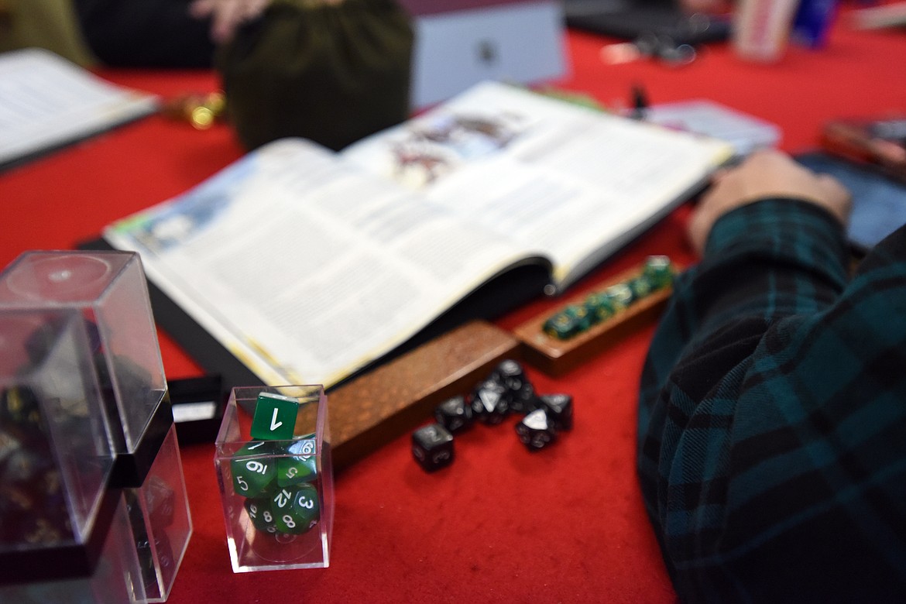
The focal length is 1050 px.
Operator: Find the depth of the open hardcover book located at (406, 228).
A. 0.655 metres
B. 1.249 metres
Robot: A
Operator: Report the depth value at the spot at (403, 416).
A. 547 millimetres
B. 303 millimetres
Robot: A
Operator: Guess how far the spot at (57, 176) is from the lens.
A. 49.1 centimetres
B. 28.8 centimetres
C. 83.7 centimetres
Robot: C
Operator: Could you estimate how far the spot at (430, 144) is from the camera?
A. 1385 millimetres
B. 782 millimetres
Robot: B
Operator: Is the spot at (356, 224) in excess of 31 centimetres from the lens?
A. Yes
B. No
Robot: A
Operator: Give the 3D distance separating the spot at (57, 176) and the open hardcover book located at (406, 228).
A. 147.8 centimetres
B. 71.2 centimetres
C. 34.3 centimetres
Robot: C
